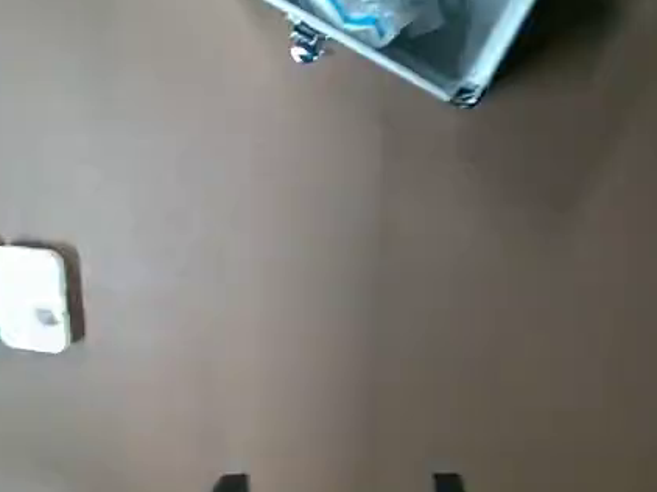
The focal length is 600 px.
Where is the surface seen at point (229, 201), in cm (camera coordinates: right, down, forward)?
(-9.2, -4.1, 58.5)

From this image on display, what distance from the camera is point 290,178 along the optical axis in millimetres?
567

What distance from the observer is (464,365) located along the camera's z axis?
22.76 inches

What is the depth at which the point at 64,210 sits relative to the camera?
0.622 metres

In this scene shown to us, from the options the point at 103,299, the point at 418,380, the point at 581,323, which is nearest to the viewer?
the point at 581,323

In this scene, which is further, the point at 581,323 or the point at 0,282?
the point at 0,282

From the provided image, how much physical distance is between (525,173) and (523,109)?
0.054m

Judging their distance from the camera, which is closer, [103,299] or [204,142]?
[204,142]

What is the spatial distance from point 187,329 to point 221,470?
171 millimetres

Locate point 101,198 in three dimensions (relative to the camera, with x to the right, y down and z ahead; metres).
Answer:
(-0.219, -0.045, 0.610)

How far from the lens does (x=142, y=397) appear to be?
2.171 feet

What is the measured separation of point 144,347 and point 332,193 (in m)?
0.264

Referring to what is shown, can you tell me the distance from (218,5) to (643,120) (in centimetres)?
37.5

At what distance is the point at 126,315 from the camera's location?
639 millimetres

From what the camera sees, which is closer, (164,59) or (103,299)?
(164,59)

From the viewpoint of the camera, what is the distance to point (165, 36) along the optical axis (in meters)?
0.557

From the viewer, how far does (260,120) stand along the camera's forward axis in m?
0.559

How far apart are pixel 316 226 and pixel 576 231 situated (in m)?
0.237

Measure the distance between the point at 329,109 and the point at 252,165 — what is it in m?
0.089

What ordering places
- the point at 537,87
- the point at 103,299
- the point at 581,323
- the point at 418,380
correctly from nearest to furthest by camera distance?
the point at 537,87, the point at 581,323, the point at 418,380, the point at 103,299

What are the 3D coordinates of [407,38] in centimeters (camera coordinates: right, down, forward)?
(6.5, -17.0, 50.3)

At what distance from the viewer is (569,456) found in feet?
1.906

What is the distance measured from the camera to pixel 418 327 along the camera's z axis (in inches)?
22.78
